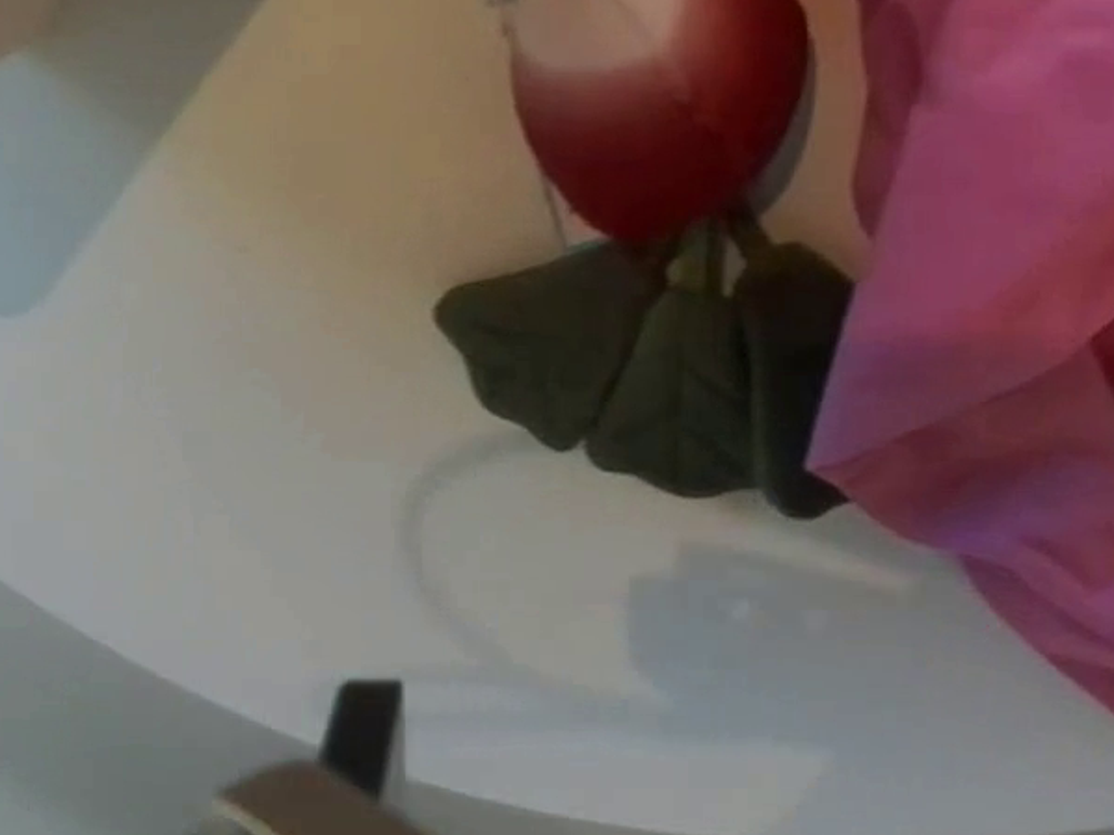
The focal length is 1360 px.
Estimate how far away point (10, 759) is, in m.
0.662
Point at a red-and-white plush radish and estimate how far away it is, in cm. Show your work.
Position in the image: (648, 71)
Edge pixels: (517, 118), (801, 9)
Size in pixels = sqrt((801 - 517)^2 + (118 - 9)^2) = 304 px
Actual size ≈ 8.4 cm
Depth = focal length * actual size / size in pixels = 1360 * 8.4 / 304 = 37.6 cm
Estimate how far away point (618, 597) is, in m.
0.498
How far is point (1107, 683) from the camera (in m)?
0.434
